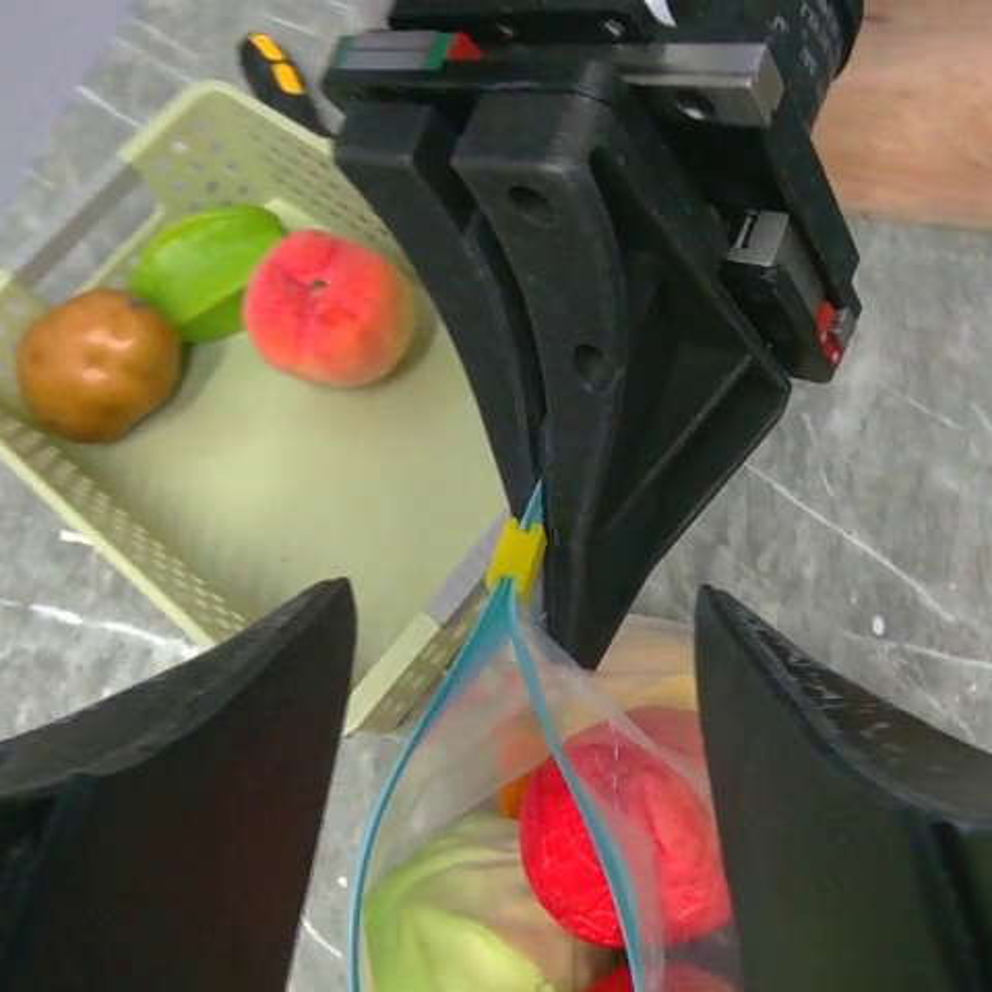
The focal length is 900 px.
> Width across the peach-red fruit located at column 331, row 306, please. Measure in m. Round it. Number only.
0.08
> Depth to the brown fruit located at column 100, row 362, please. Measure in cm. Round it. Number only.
43
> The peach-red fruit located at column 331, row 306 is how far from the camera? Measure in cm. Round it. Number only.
42
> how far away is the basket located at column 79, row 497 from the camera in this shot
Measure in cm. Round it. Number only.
41
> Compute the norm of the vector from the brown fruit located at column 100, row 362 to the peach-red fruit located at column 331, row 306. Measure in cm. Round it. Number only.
12
